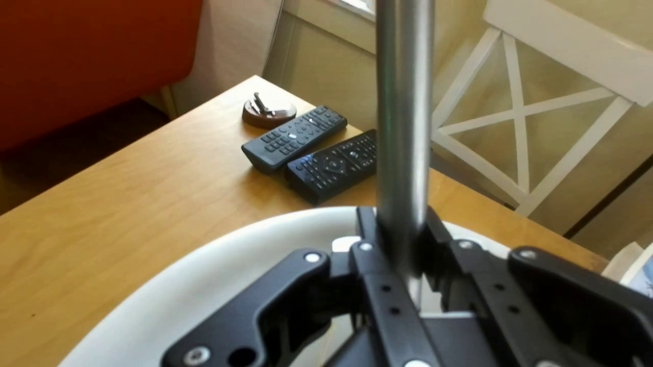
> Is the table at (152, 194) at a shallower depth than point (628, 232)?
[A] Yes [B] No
A
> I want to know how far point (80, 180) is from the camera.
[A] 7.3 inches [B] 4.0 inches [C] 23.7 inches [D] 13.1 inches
D
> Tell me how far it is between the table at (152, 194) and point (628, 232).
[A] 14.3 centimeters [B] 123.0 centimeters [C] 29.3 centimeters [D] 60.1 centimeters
B
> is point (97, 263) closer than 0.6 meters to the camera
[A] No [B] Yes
B
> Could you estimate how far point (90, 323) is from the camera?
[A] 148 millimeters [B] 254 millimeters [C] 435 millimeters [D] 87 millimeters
B
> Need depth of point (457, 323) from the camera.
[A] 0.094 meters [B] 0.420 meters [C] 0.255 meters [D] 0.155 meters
A
